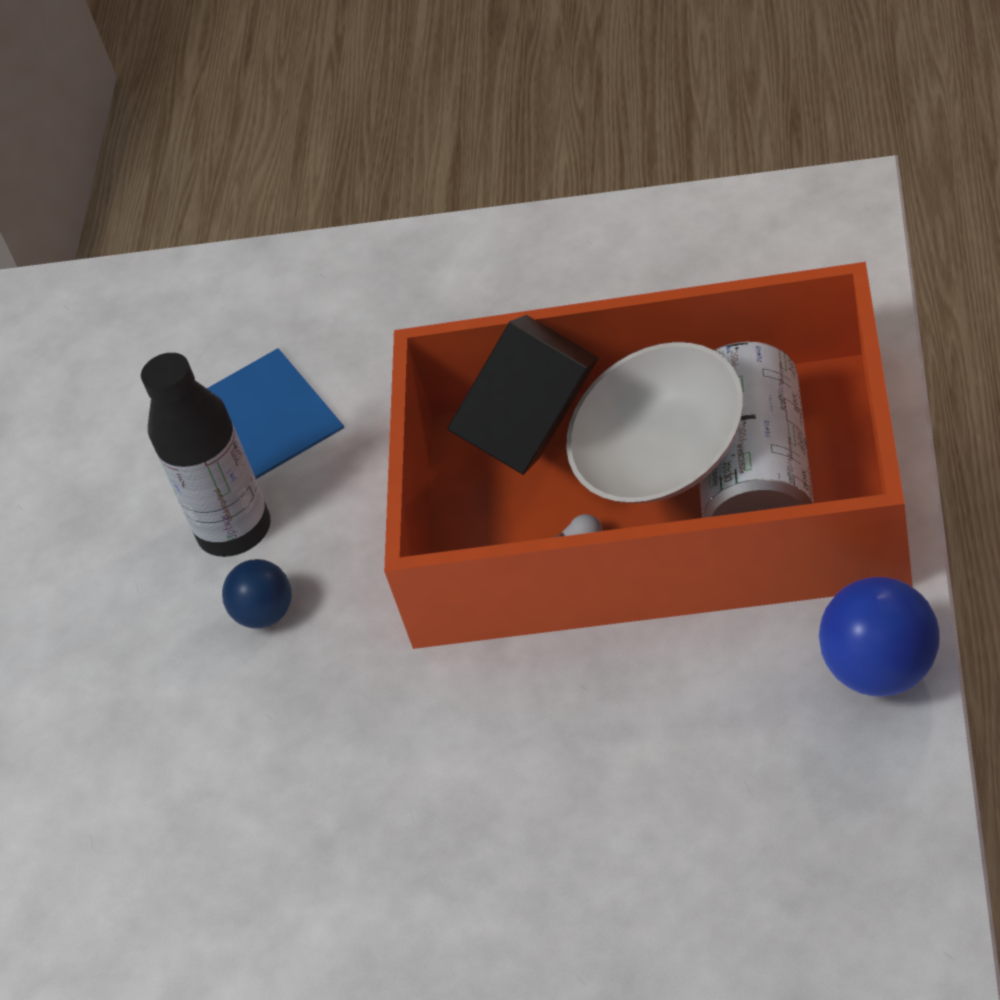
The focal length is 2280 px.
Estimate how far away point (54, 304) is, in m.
1.653
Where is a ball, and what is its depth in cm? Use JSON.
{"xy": [879, 636], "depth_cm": 124.0}
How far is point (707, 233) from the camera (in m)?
1.566
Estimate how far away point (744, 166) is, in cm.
292.3
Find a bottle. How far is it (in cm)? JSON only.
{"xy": [203, 459], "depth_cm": 139.0}
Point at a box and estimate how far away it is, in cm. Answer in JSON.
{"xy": [522, 393], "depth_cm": 134.6}
